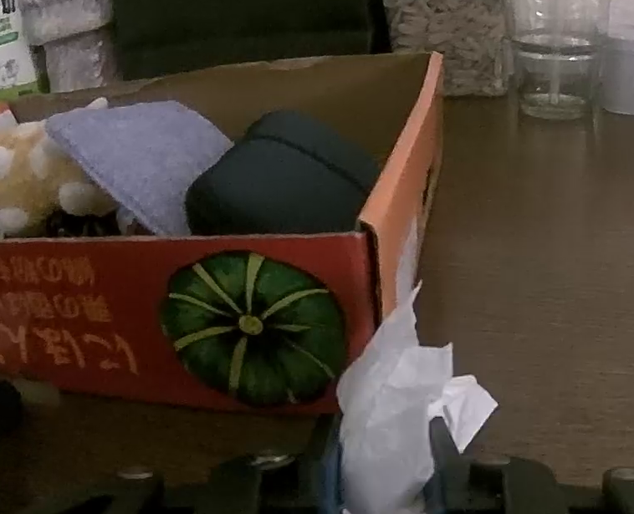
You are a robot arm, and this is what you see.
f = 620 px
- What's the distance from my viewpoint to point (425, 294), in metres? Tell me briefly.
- The camera is 0.262 m from point (425, 294).
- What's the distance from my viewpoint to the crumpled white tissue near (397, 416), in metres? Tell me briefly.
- The camera is 0.114 m from the crumpled white tissue near (397, 416).
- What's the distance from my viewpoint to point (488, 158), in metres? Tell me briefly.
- The camera is 0.389 m from point (488, 158).
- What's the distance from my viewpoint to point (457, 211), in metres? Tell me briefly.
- The camera is 0.327 m from point (457, 211).
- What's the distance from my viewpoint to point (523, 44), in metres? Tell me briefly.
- The camera is 0.447 m from point (523, 44).
